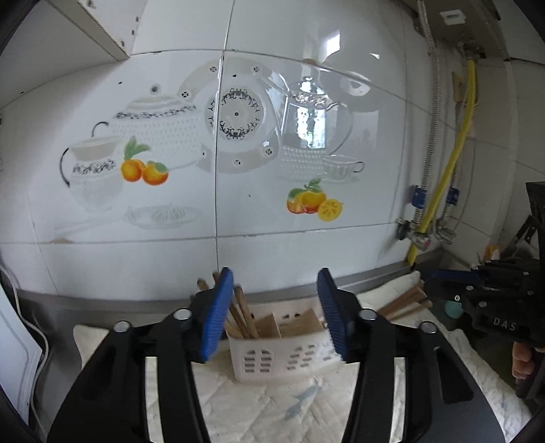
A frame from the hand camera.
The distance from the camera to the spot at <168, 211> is 255 millimeters.
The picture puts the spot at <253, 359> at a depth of 245 millimeters.
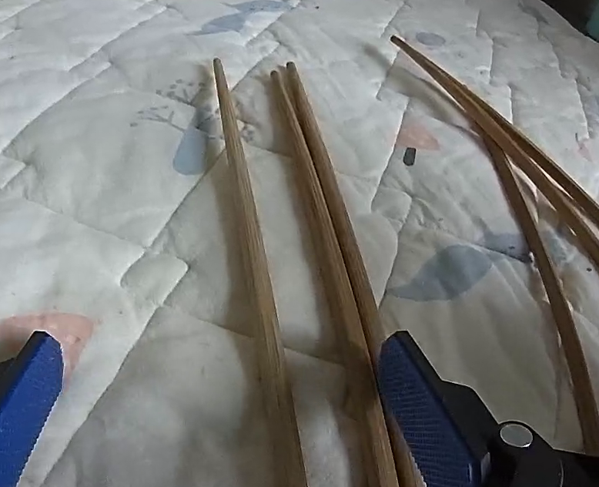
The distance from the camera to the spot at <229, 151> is 178 millimeters.
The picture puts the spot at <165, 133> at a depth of 179 millimeters.
